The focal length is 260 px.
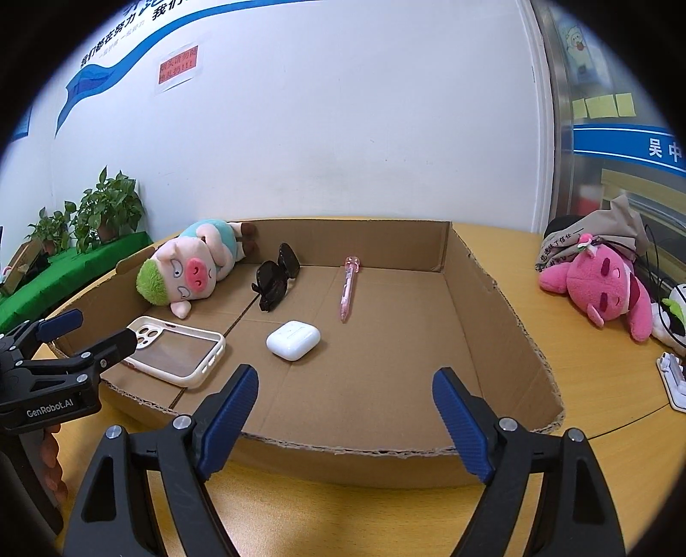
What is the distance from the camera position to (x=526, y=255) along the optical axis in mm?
522

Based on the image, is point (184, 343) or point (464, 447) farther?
point (184, 343)

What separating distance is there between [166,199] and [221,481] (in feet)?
3.823

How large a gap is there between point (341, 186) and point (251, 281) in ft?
1.843

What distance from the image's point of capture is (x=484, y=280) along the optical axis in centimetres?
21.4

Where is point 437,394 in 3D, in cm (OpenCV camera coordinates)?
(4.1, 4.3, 10.5)

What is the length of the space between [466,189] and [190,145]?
3.407 feet

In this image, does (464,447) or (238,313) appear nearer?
(464,447)

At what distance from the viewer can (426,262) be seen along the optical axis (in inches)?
15.88

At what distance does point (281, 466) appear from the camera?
123 millimetres

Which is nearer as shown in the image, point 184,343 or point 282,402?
point 282,402

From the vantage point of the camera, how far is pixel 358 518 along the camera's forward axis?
0.114 meters

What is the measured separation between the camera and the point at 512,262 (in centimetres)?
48.0

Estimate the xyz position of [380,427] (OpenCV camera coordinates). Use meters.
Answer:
(0.025, 0.093, 0.171)

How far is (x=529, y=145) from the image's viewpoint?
0.625 m

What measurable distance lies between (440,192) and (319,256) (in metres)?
0.569

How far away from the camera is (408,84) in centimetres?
61.0
